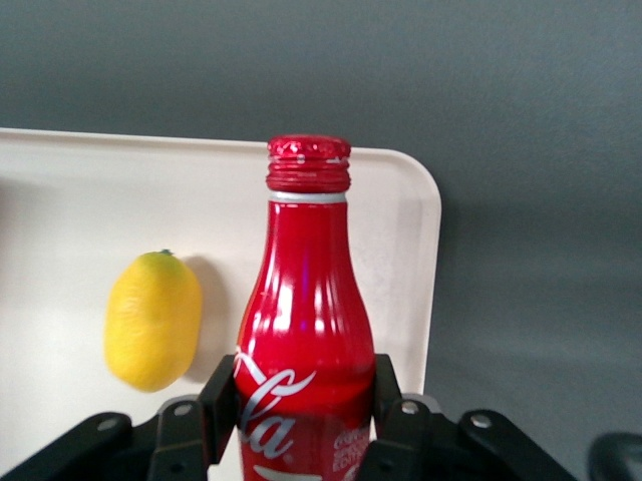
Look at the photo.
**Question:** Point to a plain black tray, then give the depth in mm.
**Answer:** The camera can't see the plain black tray from here.

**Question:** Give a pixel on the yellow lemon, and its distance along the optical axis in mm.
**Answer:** (153, 322), 209 millimeters

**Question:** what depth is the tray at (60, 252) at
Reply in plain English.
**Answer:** Somewhere near 274 millimeters.

